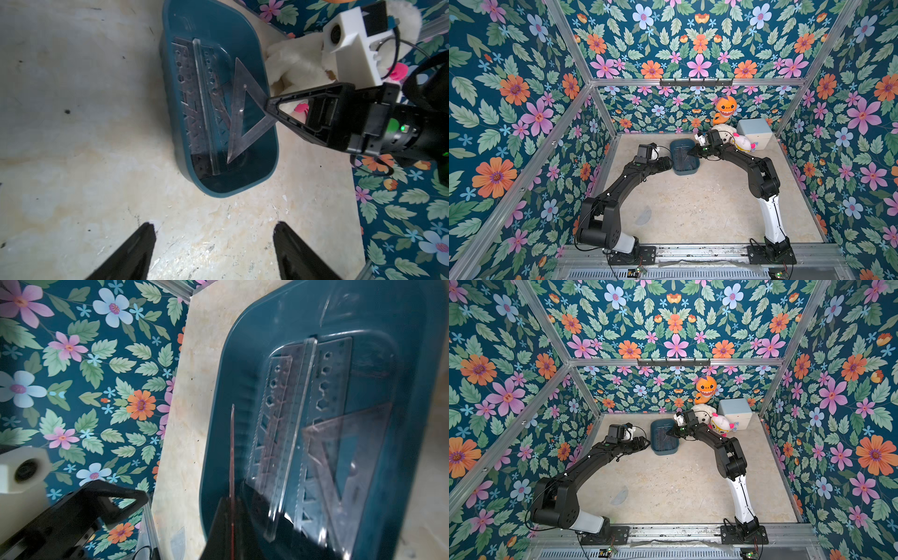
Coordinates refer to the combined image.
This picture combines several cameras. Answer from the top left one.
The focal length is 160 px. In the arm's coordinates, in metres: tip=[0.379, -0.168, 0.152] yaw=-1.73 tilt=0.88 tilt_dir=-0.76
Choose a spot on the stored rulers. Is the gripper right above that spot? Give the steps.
Stored rulers: pixel (194, 96)
Spot straight below the gripper: (157, 202)
Error right in the picture ≈ 0.044 m
Error up in the picture ≈ 0.149 m
Picture right, in the arm's axes = (cos(yaw), sin(yaw)) = (cos(-1.73), sin(-1.73)) = (-0.159, -0.987)
Picture up, in the arm's axes = (-sin(yaw), cos(yaw)) = (0.987, -0.159)
Move = error right · picture right + error up · picture up = 0.044 · (-0.159, -0.987) + 0.149 · (0.987, -0.159) = (0.140, -0.067) m
Target = tip + move = (0.379, -0.168) + (0.140, -0.067) = (0.519, -0.235) m
Distance to move = √(0.140² + (-0.067)²) = 0.155 m
Lined up (within 0.02 m)? 0.155 ≥ 0.02, so no
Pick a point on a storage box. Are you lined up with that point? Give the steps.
Storage box: pixel (242, 187)
Spot straight below the gripper: (157, 202)
Error right in the picture ≈ 0.090 m
Error up in the picture ≈ 0.016 m
Picture right, in the arm's axes = (cos(yaw), sin(yaw)) = (cos(-1.73), sin(-1.73)) = (-0.159, -0.987)
Picture up, in the arm's axes = (-sin(yaw), cos(yaw)) = (0.987, -0.159)
Move = error right · picture right + error up · picture up = 0.090 · (-0.159, -0.987) + 0.016 · (0.987, -0.159) = (0.001, -0.091) m
Target = tip + move = (0.379, -0.168) + (0.001, -0.091) = (0.380, -0.259) m
Distance to move = √(0.001² + (-0.091)²) = 0.091 m
Lined up (within 0.02 m)? 0.091 ≥ 0.02, so no
